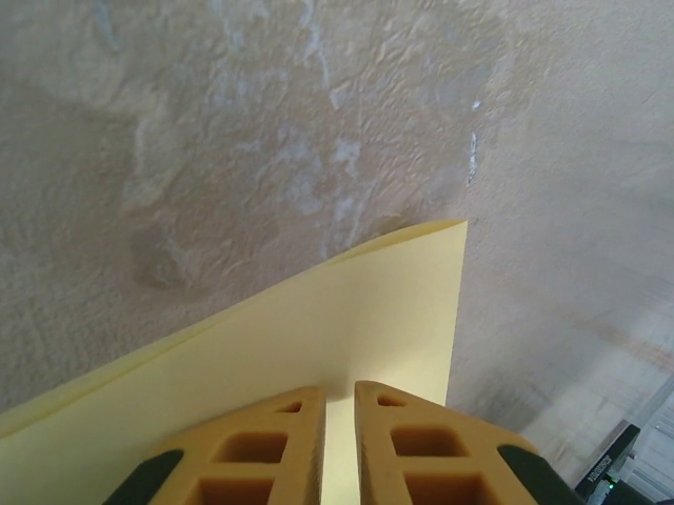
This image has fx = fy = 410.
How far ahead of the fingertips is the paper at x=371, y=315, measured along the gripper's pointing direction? 0.7 centimeters
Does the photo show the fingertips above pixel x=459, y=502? yes
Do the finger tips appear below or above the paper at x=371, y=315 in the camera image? below
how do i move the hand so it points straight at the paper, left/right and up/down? right: 0.8 centimeters / up: 1.8 centimeters
